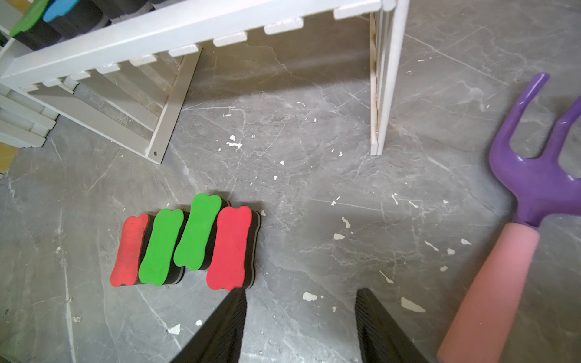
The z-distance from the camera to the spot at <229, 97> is 29.2 cm.
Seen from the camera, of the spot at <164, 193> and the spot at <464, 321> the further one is the spot at <164, 193>.
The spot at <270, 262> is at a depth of 19.4 cm.
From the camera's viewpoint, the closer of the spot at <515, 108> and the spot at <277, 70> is the spot at <515, 108>.
